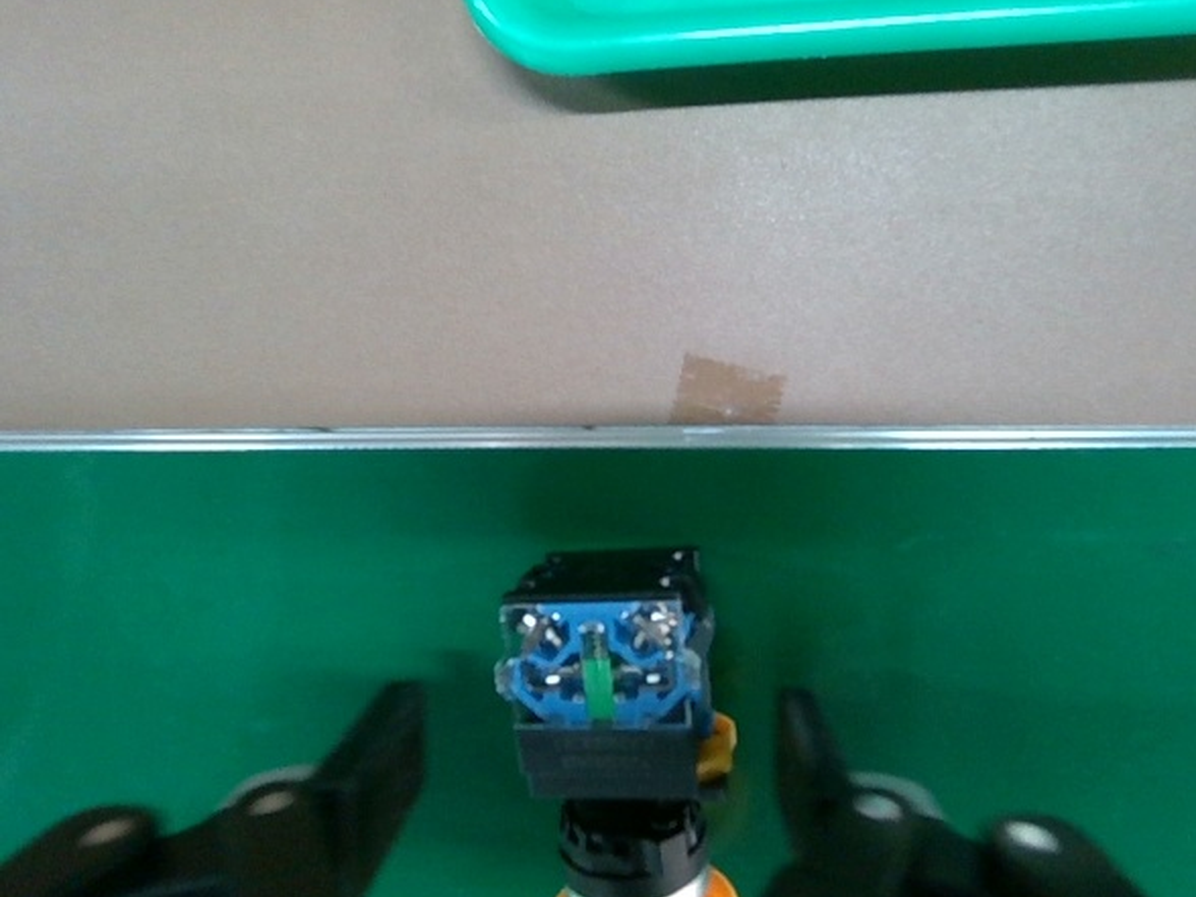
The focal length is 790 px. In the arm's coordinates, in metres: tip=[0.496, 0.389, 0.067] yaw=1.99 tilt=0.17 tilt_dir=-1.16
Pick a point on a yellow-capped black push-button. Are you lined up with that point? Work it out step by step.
Yellow-capped black push-button: at (601, 708)
Spot straight below the gripper: (604, 721)
Error right in the picture ≈ 0.007 m
Error up in the picture ≈ 0.018 m
Picture right, in the arm's axes = (cos(yaw), sin(yaw)) = (cos(1.99), sin(1.99)) = (-0.407, 0.913)
Picture up, in the arm's axes = (-sin(yaw), cos(yaw)) = (-0.913, -0.407)
Move = error right · picture right + error up · picture up = 0.007 · (-0.407, 0.913) + 0.018 · (-0.913, -0.407) = (-0.019, -0.001) m
New position = tip + move = (0.496, 0.389) + (-0.019, -0.001) = (0.477, 0.388) m
Distance to move = √((-0.019)² + (-0.001)²) = 0.019 m
Lined up (within 0.02 m)? 0.019 < 0.02, so yes
